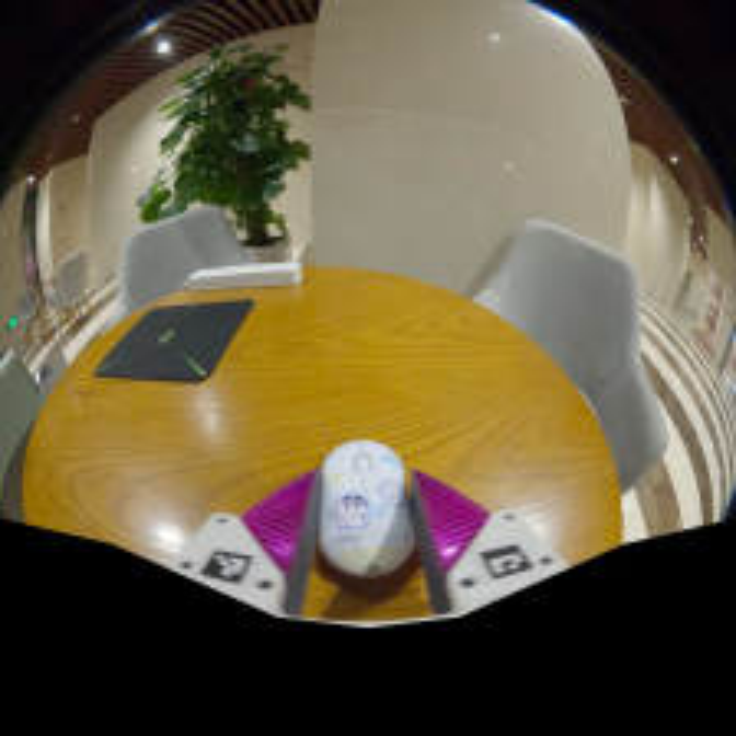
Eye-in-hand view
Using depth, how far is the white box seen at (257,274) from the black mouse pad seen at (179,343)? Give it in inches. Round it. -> 8
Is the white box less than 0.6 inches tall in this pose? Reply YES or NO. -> NO
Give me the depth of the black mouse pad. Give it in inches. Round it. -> 13
